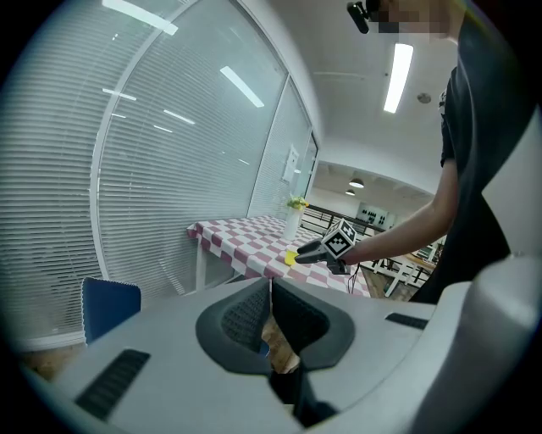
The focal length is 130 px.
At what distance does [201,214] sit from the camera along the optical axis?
0.810m

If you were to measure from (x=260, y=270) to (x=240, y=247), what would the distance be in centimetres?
16.1

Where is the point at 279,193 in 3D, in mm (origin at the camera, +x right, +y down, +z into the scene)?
(88, -289, 1722)

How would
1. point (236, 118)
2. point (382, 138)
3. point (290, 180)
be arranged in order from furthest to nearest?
point (382, 138) → point (290, 180) → point (236, 118)

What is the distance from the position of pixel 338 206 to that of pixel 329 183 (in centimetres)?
100.5

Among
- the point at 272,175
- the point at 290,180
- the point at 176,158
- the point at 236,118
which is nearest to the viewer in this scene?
the point at 176,158

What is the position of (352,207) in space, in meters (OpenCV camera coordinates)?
(3.231, -0.303, 4.646)

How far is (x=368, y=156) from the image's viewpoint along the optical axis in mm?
2449

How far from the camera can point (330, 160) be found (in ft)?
9.241

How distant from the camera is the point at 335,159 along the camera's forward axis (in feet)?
9.089

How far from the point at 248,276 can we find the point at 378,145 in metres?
3.769

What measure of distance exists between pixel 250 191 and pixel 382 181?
214.31 inches

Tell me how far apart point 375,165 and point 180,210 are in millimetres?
3602

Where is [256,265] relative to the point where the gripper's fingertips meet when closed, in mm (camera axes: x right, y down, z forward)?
(-82, 177, 438)

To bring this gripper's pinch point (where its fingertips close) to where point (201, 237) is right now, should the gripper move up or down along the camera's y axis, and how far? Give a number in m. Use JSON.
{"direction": "down", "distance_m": 0.091}

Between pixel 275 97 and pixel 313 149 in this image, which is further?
pixel 313 149

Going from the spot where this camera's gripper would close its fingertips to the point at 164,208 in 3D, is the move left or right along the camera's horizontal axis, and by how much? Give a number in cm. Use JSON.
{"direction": "left", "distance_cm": 60.6}

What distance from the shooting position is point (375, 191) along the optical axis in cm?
419.1

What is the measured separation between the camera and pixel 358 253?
0.314 meters

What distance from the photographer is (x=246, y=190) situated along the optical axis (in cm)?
113.7

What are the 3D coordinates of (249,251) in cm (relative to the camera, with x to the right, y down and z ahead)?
(-11.6, 18.4, 61.8)

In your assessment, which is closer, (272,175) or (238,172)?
(238,172)

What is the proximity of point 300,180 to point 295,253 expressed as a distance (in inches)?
80.81

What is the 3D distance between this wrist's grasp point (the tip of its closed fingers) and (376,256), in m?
0.339

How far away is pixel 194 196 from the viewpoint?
2.389 ft

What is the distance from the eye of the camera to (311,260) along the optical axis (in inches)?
15.05

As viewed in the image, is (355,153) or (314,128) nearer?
(314,128)
